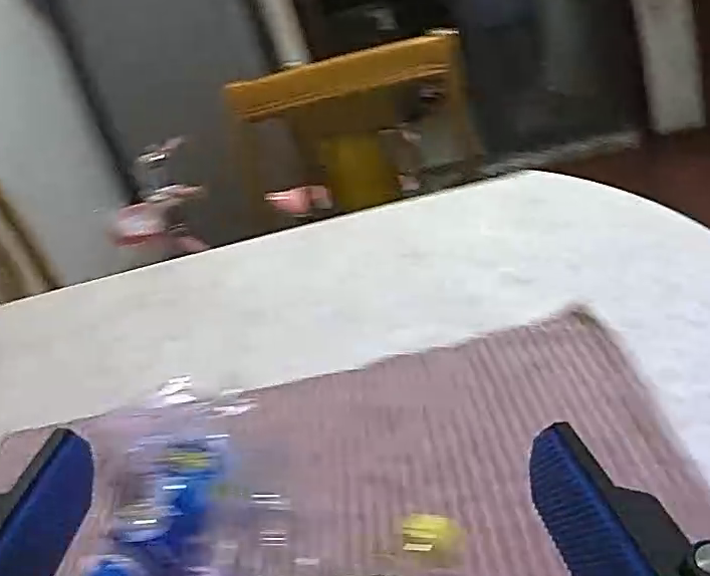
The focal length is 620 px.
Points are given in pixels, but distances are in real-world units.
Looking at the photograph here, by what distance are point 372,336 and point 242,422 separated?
5.81 inches

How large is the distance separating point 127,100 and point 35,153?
40.3cm

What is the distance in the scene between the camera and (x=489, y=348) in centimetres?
50.8

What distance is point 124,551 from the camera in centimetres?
33.3

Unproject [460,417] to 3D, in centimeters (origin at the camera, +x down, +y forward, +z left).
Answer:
(9.7, 44.7, -7.9)

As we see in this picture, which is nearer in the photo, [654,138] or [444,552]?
[444,552]

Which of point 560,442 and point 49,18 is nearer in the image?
point 560,442

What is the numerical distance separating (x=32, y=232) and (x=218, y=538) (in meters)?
1.402

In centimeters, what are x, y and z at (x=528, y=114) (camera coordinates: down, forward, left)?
(-82.5, 280.0, -84.6)

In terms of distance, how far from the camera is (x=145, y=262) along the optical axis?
1.669 m

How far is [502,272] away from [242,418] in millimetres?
291

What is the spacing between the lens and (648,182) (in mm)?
2347

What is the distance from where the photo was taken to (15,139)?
1.495 m

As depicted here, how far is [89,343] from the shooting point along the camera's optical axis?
722mm

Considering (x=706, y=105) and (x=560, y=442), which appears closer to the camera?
(x=560, y=442)

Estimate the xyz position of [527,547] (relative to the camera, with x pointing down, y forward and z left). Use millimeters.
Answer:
(154, 333, -104)

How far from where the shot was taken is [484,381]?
475mm

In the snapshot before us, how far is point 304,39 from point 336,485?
239.1cm

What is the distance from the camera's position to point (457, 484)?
0.393m

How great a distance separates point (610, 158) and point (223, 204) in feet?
5.856

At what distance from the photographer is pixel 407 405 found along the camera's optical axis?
1.561 feet

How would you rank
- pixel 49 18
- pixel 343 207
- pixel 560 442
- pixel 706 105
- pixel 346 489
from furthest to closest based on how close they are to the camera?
1. pixel 706 105
2. pixel 49 18
3. pixel 343 207
4. pixel 346 489
5. pixel 560 442

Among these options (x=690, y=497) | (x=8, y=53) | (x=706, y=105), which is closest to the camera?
(x=690, y=497)
